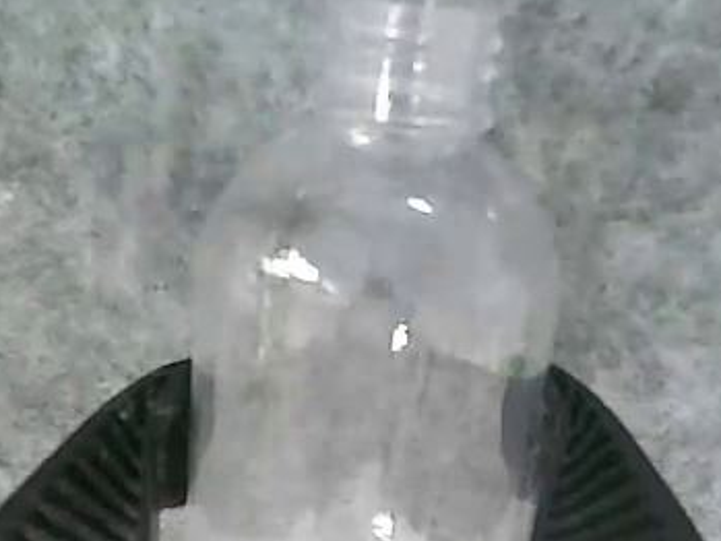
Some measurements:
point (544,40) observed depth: 0.116 metres.
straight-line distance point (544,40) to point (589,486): 0.054 metres.
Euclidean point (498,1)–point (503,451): 0.061 metres.
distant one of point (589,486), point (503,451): Point (503,451).
